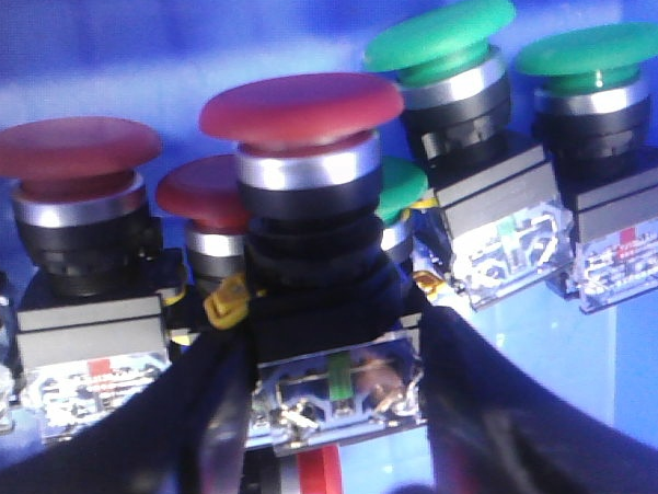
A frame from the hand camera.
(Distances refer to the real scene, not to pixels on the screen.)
### What's the as-the-crow-flies distance from point <460, 424> to point <77, 105>?
11.7 centimeters

### What depth does the camera see point <460, 424> at?
8.9 centimeters

### Quick one: depth of point <70, 225>?
11.6 centimeters

### how far is it point <168, 394> to point <128, 220>
5.3 centimeters

### Quick one: point <158, 343> or point <492, 415>, which is farther out from the camera?
point <158, 343>

### Check whether point <168, 394> lies at a greater depth than point <128, 220>. Answer yes or no.
no

